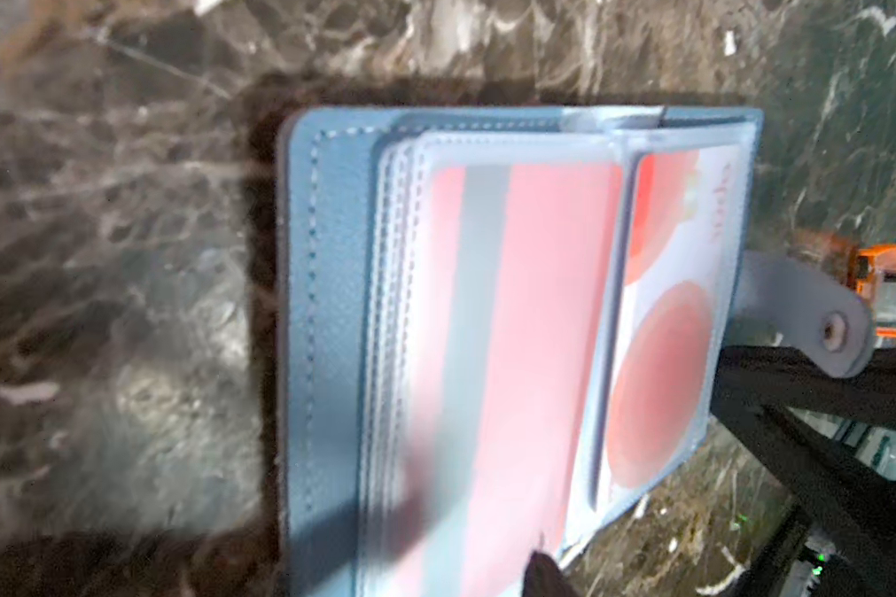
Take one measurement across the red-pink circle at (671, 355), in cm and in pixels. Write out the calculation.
True span ≈ 5.3 cm
Opposite edges: (623, 485), (698, 285)
Span in pixels = √((698 - 623)² + (485 - 285)²) = 214 px
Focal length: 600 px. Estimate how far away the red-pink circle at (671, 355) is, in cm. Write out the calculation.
Distance from the camera = focal length × true span / span in pixels = 600 × 5.3 / 214 = 14.9 cm
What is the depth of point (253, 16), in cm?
7.8
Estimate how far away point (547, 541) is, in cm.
13.4
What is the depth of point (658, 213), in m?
0.136
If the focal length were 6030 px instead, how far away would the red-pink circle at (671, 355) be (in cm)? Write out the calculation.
Distance from the camera = focal length × true span / span in pixels = 6030 × 5.3 / 214 = 149.3 cm
